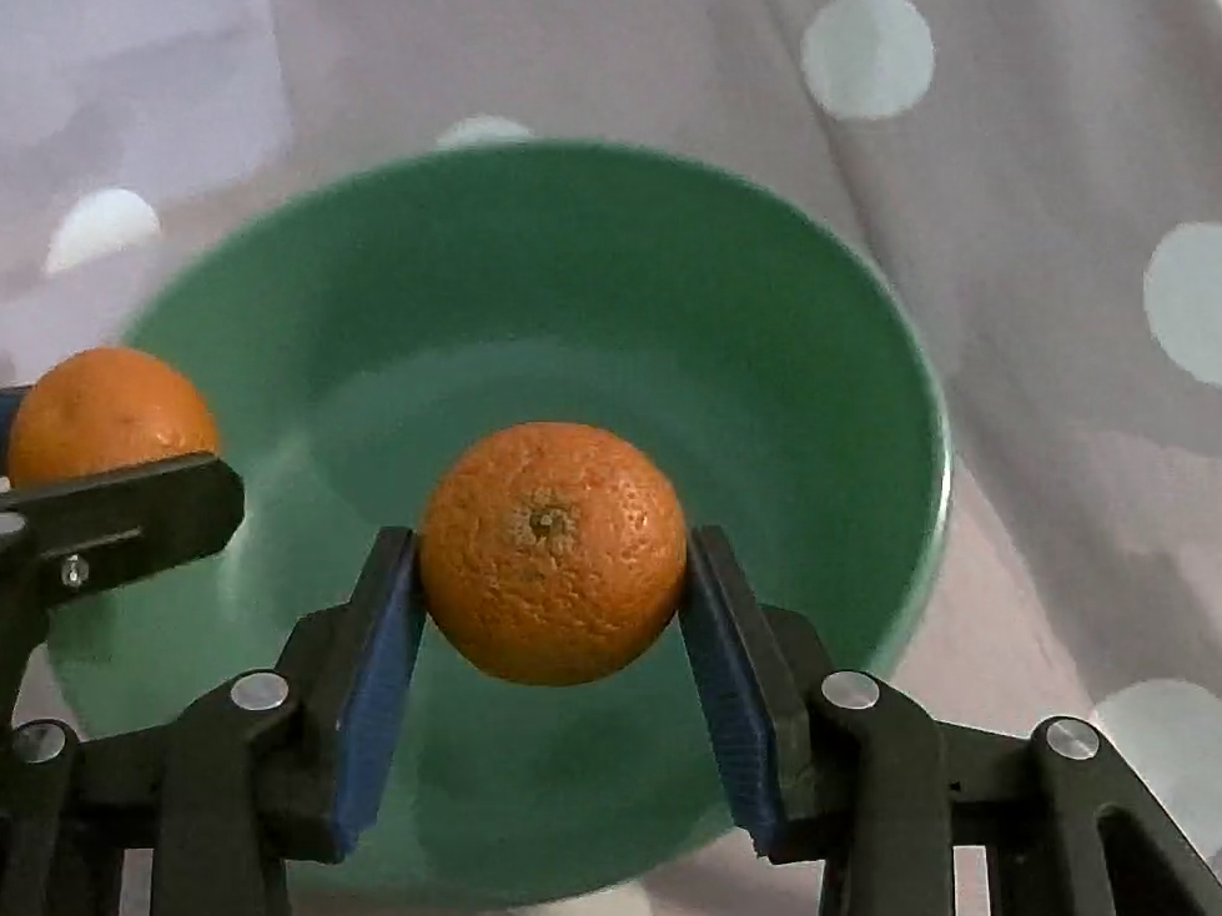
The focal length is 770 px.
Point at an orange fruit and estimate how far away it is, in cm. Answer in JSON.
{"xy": [553, 537], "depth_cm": 10.2}
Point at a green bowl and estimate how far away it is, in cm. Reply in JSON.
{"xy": [421, 306], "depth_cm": 25.6}
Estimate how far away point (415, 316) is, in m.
0.257
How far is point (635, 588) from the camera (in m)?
0.101
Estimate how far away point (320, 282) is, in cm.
23.9
